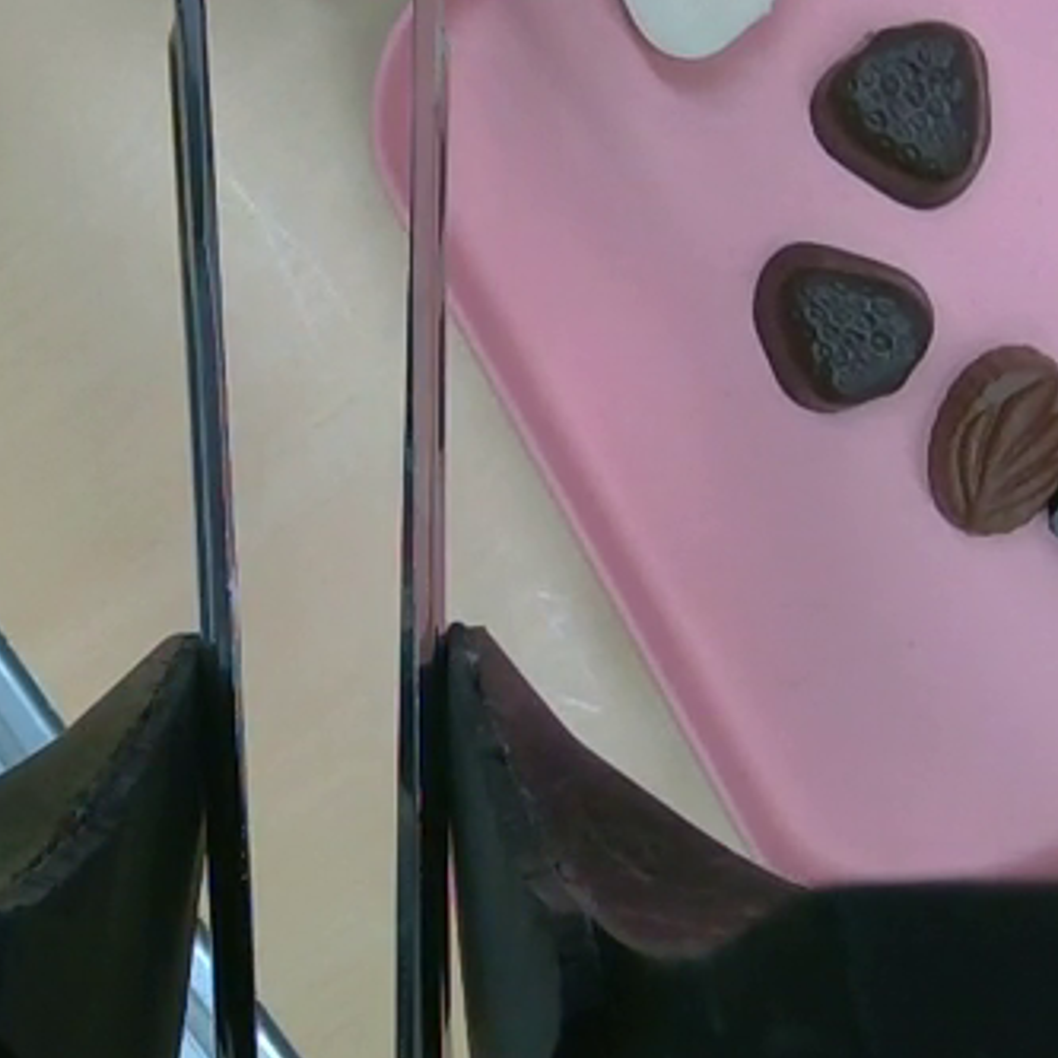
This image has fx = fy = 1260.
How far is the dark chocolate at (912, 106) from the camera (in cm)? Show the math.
Real span: about 3.0 cm
Endpoints: (856, 50), (977, 172)
Apparent span = sqrt((977 - 856)^2 + (172 - 50)^2) = 172 px
Distance from the camera = focal length * real span / apparent span = 1260 * 3.0 / 172 = 22.0 cm
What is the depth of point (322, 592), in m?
0.282
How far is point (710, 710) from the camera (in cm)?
26.1
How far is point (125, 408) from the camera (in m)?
0.286
